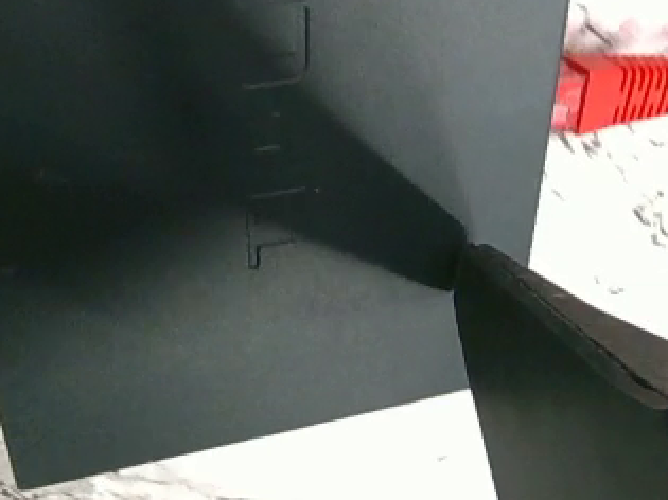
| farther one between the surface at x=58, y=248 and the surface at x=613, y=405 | The surface at x=58, y=248 |
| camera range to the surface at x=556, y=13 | 131 mm |
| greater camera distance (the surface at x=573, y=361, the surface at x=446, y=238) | The surface at x=446, y=238 |
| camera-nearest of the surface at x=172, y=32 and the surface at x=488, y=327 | The surface at x=172, y=32 |
